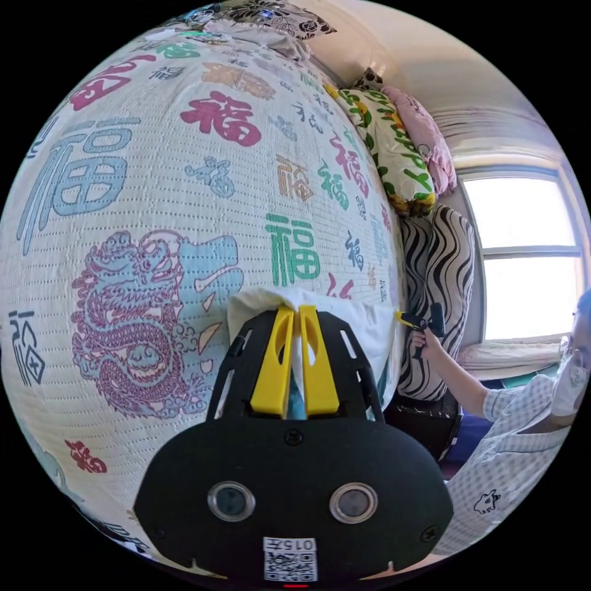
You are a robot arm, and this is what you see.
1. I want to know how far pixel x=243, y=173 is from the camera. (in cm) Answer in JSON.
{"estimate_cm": 16.3}
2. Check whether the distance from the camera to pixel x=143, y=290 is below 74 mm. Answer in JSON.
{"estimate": false}
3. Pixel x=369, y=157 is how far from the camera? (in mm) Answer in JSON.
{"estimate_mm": 568}
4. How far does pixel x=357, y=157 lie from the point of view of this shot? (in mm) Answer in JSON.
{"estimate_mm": 436}
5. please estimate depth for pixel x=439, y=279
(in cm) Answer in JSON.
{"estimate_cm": 61.1}
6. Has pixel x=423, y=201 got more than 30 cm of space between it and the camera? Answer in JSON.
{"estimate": true}
